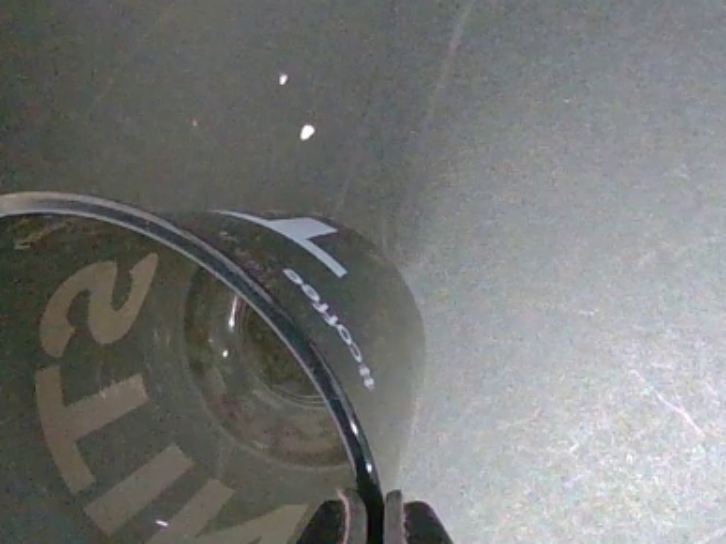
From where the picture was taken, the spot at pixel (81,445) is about 15.8 cm away.
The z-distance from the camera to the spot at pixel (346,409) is 9.7 cm.
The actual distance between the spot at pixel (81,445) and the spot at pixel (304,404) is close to 5.9 cm.
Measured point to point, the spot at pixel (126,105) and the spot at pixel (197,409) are 10.6 cm apart.
